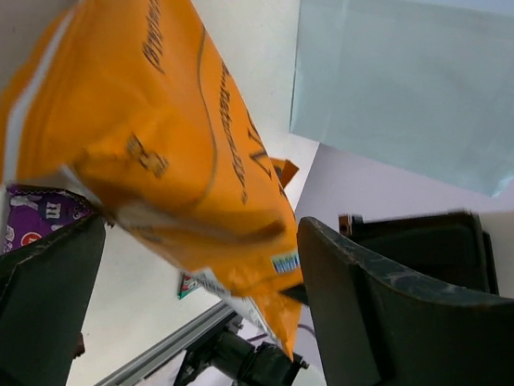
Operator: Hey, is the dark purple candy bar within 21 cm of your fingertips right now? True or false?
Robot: true
